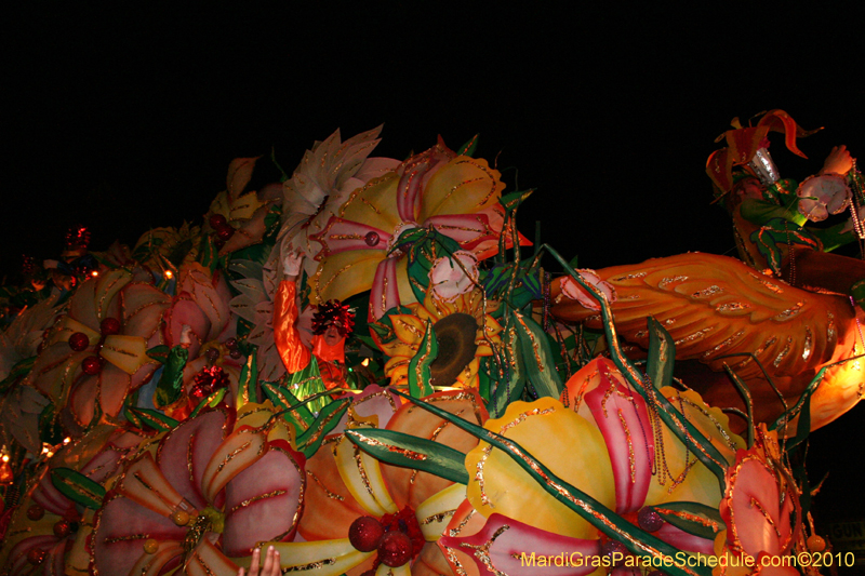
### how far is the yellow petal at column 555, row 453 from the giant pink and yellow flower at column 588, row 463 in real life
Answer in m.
~0.21 metres

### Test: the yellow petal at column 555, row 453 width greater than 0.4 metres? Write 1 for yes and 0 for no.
1

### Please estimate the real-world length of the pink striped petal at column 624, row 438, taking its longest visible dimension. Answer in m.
~0.86 metres

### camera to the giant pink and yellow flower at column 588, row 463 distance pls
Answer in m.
~4.58 metres

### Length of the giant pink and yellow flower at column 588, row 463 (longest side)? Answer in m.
~1.75 metres

